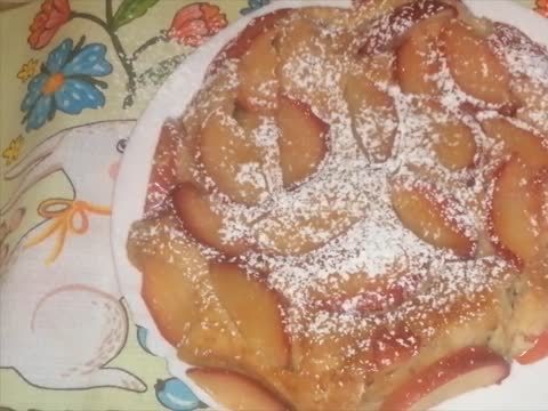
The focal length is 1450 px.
the baked apple slice at pixel column 167, row 274 distance to camera: 25.8 inches
the baked apple slice at pixel column 167, row 274 longest dimension: 2.2 inches
